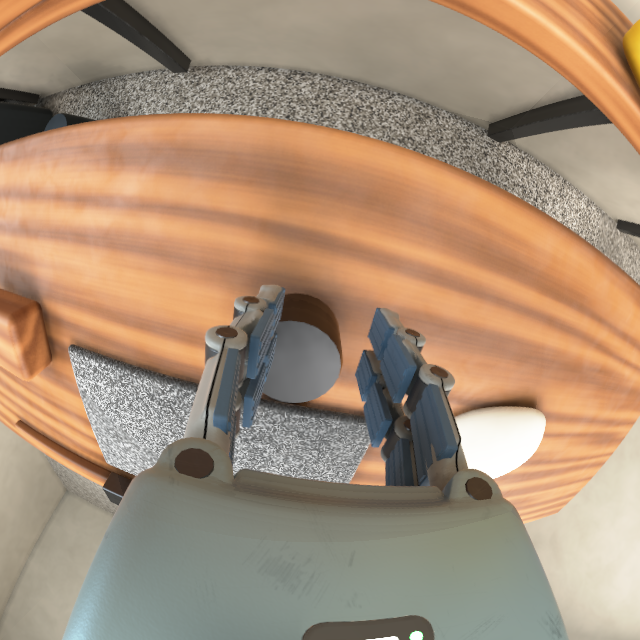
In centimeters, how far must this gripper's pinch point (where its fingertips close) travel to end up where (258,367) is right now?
5.0

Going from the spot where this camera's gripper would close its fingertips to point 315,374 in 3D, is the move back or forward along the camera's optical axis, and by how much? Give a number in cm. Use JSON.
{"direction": "forward", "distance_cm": 4.4}

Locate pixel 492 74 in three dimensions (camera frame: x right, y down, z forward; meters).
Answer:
(0.415, -0.591, 0.405)

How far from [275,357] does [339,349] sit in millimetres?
43

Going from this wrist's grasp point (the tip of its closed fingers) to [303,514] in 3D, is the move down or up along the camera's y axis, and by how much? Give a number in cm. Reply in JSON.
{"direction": "down", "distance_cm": 1.6}

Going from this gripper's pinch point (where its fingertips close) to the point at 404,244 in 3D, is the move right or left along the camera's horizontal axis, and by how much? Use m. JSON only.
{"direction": "right", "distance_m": 0.063}

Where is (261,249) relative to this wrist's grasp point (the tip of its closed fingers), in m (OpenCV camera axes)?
(-0.046, -0.070, 0.059)

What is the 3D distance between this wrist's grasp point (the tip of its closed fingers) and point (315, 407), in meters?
0.138

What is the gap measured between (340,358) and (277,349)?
0.139 feet

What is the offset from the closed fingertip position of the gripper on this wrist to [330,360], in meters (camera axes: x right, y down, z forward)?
(0.005, 0.011, 0.039)

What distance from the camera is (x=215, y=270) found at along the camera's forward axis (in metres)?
0.213

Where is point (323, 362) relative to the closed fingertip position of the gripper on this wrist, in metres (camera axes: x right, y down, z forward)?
(0.001, 0.012, 0.040)

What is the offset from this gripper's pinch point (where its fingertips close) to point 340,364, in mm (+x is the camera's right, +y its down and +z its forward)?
(12, 14, 40)

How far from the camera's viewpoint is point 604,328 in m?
0.234

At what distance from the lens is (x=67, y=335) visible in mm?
238

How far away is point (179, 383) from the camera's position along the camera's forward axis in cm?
24.6

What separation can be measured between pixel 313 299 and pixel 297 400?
0.077 meters

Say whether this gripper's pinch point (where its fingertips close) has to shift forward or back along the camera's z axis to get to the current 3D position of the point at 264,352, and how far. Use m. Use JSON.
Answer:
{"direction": "back", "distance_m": 0.033}

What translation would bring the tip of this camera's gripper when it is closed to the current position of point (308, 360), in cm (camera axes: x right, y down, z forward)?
(-0.9, 1.1, 3.9)

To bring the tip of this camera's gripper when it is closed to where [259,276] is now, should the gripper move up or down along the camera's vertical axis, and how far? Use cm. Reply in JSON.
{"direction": "up", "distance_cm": 5.0}
